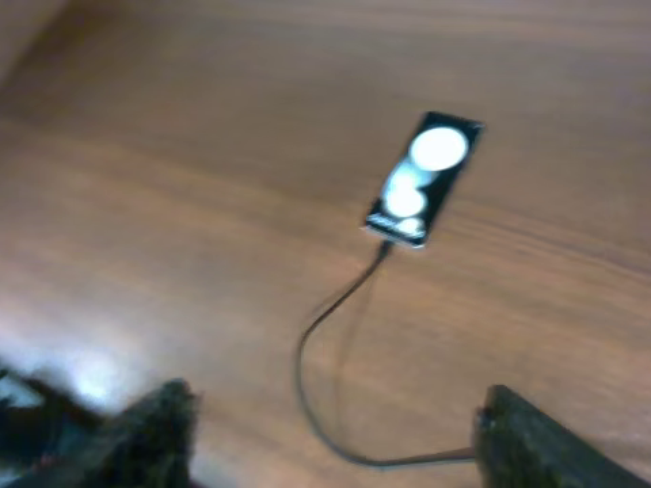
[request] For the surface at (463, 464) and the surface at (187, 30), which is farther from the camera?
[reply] It's the surface at (187, 30).
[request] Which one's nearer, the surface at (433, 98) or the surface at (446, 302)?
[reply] Pretty sure it's the surface at (446, 302).
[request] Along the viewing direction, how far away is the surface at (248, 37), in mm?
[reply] Somewhere near 682 mm.
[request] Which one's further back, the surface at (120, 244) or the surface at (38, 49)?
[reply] The surface at (38, 49) is farther.
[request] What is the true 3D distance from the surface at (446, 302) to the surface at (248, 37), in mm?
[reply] Roughly 517 mm.
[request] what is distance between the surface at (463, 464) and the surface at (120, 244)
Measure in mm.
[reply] Straight line: 467 mm.
